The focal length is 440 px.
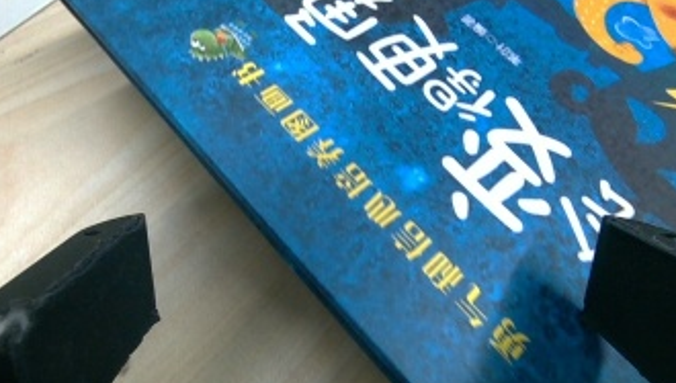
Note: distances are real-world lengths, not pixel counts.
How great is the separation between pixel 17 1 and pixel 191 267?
0.12 m

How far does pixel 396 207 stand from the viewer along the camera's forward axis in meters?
0.09

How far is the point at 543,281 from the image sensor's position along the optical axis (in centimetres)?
9.1

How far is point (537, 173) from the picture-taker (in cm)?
10.4

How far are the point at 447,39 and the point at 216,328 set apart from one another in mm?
103

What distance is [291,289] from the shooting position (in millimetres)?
130

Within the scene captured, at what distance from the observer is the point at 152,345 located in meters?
0.12

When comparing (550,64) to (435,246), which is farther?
(550,64)

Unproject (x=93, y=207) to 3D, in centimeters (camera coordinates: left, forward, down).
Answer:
(7.3, 12.9, 0.5)

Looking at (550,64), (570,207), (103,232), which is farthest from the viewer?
(550,64)

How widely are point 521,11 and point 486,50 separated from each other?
30mm

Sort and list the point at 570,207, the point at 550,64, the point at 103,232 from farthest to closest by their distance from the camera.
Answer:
the point at 550,64, the point at 570,207, the point at 103,232

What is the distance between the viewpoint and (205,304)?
0.405 feet

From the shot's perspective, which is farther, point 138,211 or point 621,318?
point 138,211

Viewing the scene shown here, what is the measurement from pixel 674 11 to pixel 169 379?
0.21 metres

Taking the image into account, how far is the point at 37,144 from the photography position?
135mm

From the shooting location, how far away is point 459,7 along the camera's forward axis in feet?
0.45

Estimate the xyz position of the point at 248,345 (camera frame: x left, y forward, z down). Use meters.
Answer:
(0.025, 0.121, 0.042)

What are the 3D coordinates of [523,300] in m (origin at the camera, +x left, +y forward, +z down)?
(-0.037, 0.088, 0.021)

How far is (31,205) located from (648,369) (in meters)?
0.15

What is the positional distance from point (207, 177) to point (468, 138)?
0.08m

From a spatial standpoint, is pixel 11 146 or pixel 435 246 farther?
pixel 11 146

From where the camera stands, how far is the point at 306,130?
0.318ft
